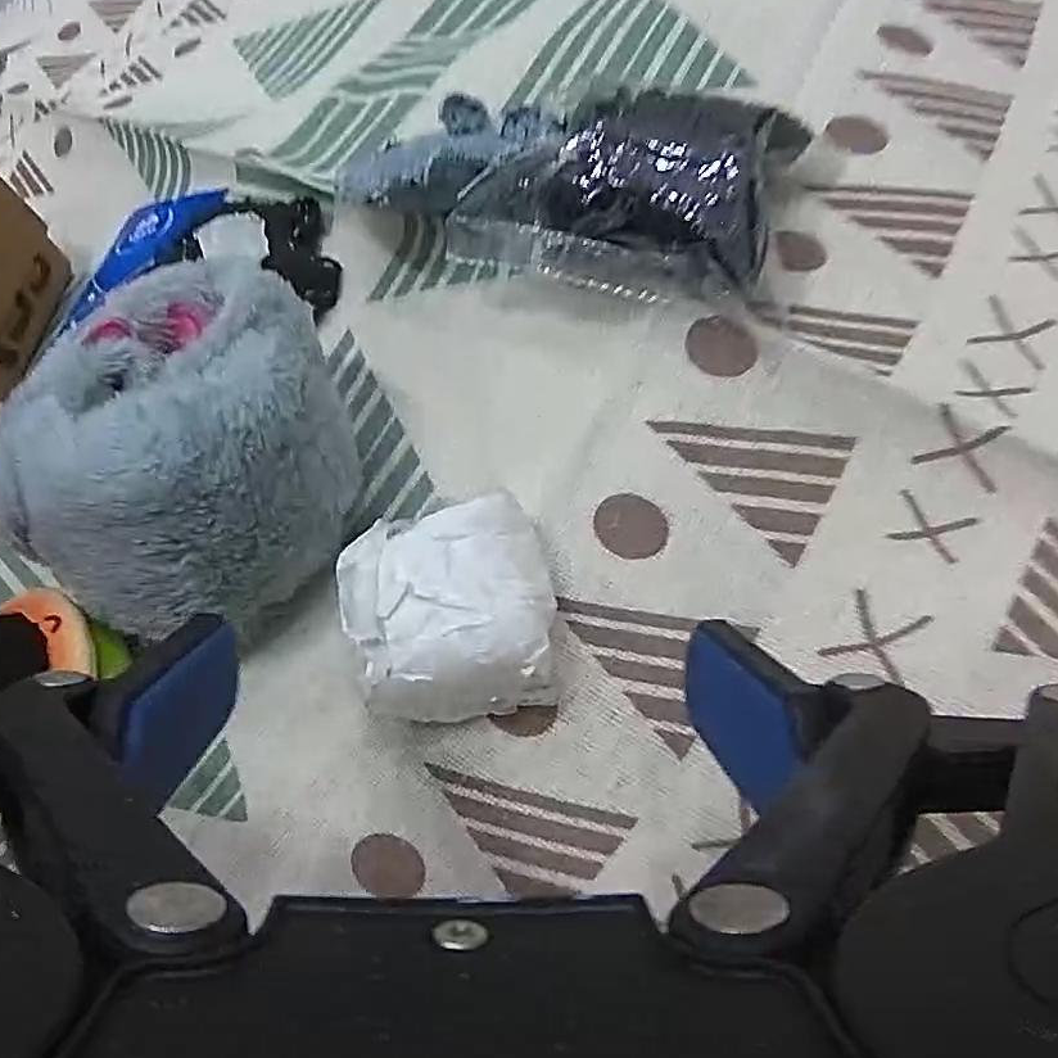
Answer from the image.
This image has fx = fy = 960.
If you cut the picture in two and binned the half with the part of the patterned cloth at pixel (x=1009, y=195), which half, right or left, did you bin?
right

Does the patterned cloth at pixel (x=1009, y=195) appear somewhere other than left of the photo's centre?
yes

